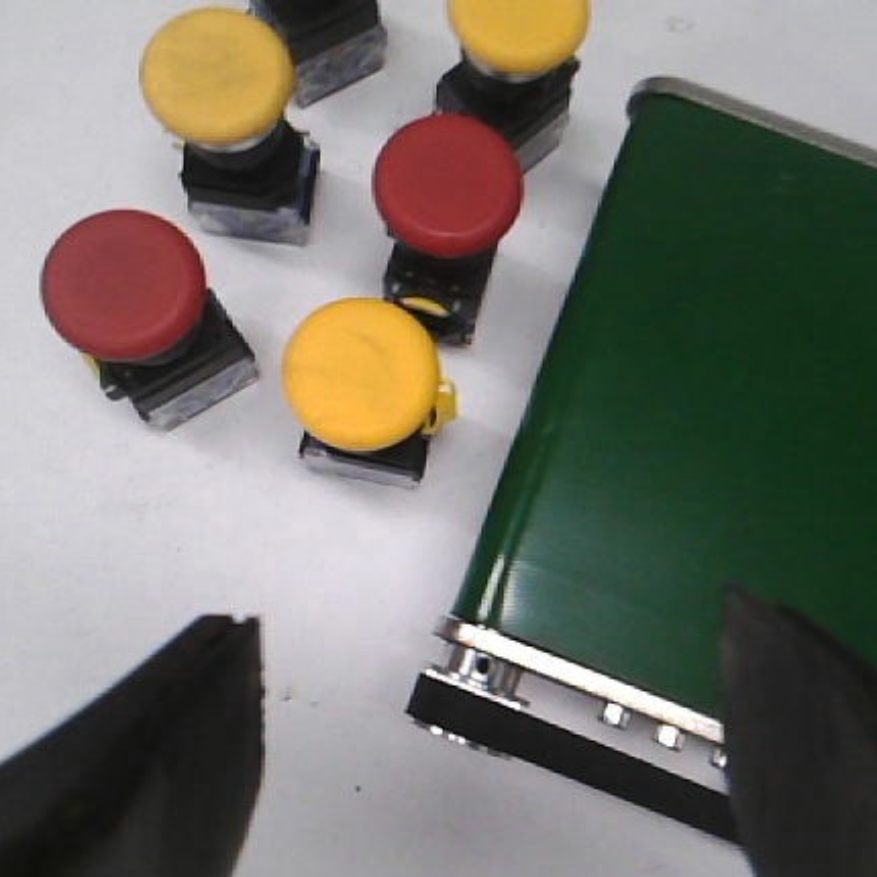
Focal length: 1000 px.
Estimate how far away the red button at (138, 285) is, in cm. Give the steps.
Actual span ≈ 3.8 cm
Edge pixels: (41, 285), (204, 285)
Span in pixels = 204 − 41 = 163 px
Distance from the camera = focal length × actual span / span in pixels = 1000 × 3.8 / 163 = 23.3 cm
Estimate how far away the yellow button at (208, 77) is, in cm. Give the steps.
Actual span ≈ 3.8 cm
Edge pixels: (141, 77), (294, 77)
Span in pixels = 294 − 141 = 153 px
Distance from the camera = focal length × actual span / span in pixels = 1000 × 3.8 / 153 = 24.8 cm
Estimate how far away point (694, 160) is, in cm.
26.7
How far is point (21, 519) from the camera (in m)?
0.30
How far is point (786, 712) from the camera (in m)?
0.10
